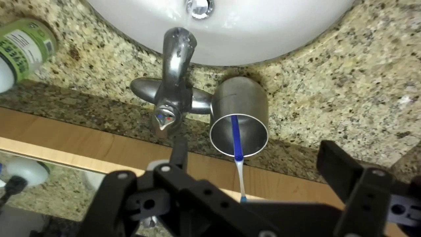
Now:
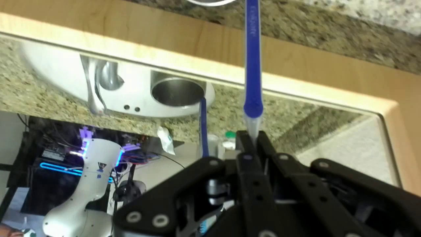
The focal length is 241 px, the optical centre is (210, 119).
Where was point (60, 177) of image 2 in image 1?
out of view
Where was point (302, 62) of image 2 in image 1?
[305, 192]
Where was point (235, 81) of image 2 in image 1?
hidden
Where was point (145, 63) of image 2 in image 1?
hidden
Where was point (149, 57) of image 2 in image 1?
hidden
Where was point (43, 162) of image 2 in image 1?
out of view
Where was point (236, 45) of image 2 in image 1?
[259, 181]
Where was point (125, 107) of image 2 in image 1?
hidden
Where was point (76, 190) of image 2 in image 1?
out of view
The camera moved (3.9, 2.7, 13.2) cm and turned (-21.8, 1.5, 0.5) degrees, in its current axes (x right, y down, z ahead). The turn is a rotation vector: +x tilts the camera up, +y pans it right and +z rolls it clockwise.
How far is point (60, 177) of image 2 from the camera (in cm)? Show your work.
Match in image 1: out of view, so can't triangulate
Estimated depth ≈ 121.3 cm
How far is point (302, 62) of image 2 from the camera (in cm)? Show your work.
Match in image 1: (305, 192)
Lens distortion: small
Corrected for the turn = (305, 192) rotated by (21.8, -1.5, -0.5) degrees = (294, 97)
Shift in y = 97 − 62 = 35 px
Pixels from centre = 97 − 119 = -22 px
Depth = (focal length × move down − pixels from centre × move ahead) / shift = (241 × 2.7 − (-22) × 13.2) / 35 = (650.7 − (-290.4)) / 35 = 941.1 / 35 = 26.9 cm
